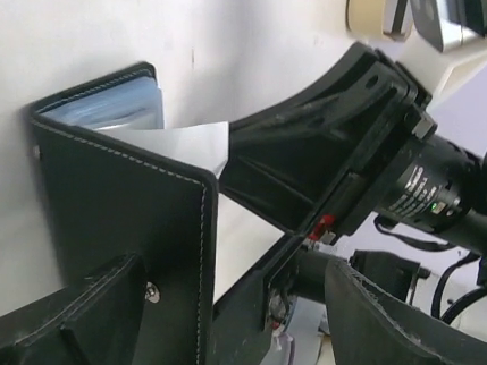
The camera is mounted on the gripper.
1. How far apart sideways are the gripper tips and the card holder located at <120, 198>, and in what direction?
Something like 37 mm to the left.
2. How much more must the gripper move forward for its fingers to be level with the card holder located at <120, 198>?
The card holder located at <120, 198>: 12 mm.
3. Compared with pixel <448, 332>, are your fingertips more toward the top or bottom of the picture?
The fingertips are nearer the top of the picture than pixel <448, 332>.
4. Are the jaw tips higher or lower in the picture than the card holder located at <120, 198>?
In the picture, the jaw tips appear lower than the card holder located at <120, 198>.
